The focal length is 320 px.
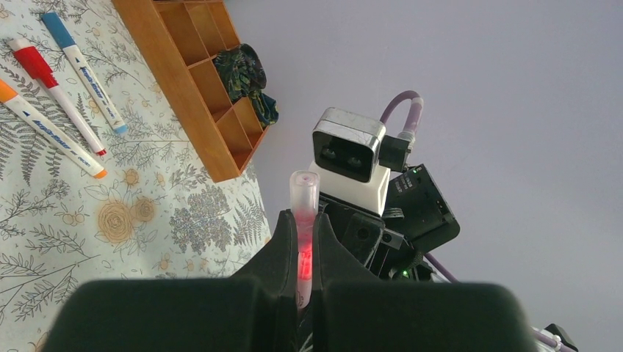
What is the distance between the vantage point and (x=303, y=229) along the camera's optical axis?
4.65 inches

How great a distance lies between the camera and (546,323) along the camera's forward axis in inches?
25.30

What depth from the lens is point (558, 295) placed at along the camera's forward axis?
63.4 cm

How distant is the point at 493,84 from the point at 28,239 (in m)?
0.749

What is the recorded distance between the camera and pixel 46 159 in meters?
0.266

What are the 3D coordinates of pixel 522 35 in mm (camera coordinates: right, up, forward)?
(417, 287, 621)

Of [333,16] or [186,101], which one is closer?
[186,101]

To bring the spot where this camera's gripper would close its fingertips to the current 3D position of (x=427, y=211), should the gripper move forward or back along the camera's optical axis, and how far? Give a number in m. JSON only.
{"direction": "forward", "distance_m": 0.115}

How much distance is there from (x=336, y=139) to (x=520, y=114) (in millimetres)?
604

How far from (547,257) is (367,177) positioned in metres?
0.633

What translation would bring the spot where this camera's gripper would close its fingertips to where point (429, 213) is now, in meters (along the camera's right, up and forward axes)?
(0.100, -0.010, 0.115)

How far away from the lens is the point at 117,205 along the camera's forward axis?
0.323 meters

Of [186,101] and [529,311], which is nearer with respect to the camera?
[186,101]

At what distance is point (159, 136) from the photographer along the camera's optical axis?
1.354 feet

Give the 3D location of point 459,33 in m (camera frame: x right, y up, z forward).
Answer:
(0.304, 0.303, 0.649)

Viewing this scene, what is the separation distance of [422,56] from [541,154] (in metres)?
0.311

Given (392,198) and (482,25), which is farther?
(482,25)

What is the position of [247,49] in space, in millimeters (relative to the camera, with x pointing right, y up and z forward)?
(-126, 252, 610)

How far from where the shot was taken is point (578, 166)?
612 millimetres

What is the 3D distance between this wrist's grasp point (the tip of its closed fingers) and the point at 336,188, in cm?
7.8

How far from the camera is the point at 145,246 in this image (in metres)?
0.346

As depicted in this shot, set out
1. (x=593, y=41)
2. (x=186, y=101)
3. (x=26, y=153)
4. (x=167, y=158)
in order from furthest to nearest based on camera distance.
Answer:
(x=593, y=41)
(x=186, y=101)
(x=167, y=158)
(x=26, y=153)

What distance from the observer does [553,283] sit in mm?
635

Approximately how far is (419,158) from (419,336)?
0.688 m

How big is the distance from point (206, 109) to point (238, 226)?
21.0 cm

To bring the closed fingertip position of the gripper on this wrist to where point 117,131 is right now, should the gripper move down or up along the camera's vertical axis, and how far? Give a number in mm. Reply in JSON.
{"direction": "up", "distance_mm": 71}

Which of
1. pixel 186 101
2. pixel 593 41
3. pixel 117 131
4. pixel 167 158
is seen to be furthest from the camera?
pixel 593 41
